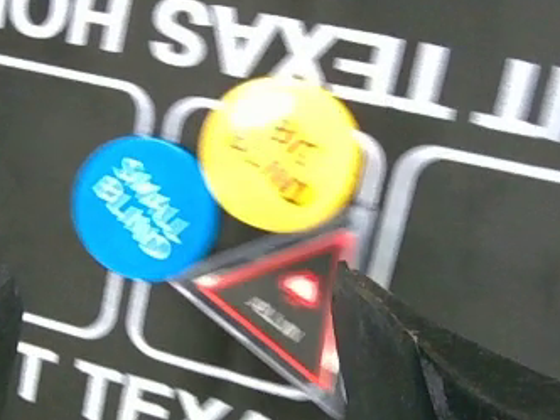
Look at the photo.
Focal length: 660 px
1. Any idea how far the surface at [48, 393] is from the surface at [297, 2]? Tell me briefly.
Somewhere around 0.168 m.
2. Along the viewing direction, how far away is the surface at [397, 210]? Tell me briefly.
Depth: 0.221 m.
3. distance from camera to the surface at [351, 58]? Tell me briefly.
The depth is 0.216 m.
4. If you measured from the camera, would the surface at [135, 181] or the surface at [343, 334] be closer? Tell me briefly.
Looks like the surface at [343, 334].
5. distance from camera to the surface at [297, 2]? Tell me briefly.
Depth: 0.216 m.
